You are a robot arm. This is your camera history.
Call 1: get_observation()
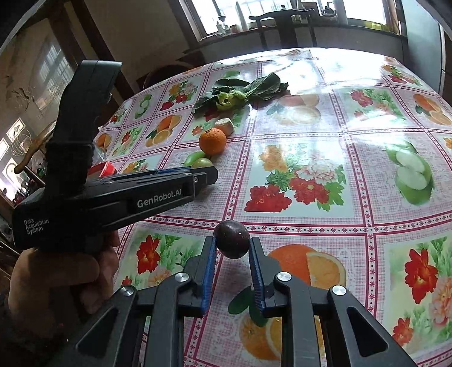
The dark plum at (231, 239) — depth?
0.113 m

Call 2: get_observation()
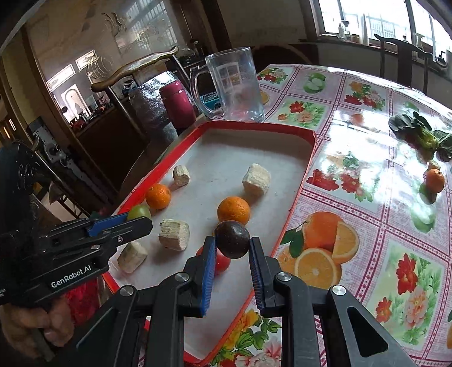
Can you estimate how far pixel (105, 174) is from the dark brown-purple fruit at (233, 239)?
1.219 m

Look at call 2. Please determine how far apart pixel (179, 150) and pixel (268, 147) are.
0.144 m

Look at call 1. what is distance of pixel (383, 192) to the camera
0.119 m

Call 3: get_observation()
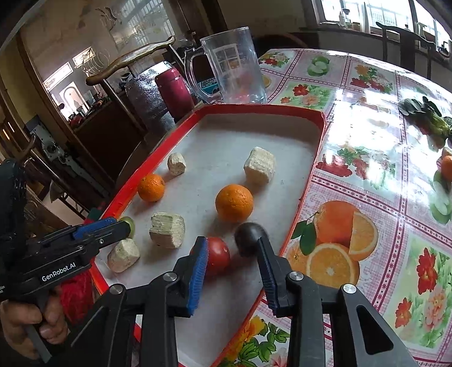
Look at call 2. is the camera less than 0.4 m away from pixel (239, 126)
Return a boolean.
true

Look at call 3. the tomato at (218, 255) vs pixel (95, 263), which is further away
pixel (95, 263)

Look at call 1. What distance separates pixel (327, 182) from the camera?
0.152 m

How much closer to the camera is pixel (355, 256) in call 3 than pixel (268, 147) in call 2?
0.159 m

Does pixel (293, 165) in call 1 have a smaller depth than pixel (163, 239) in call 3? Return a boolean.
false

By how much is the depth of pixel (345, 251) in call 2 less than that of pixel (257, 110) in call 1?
0.123 m

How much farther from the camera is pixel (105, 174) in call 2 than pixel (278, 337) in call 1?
0.945 m

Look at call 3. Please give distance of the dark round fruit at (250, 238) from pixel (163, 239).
0.076 m

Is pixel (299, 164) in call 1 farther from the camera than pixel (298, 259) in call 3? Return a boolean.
true

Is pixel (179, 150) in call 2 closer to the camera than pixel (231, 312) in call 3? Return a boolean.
false

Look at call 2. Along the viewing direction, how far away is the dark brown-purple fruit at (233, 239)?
0.119 m

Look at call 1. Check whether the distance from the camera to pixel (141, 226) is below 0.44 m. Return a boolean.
true

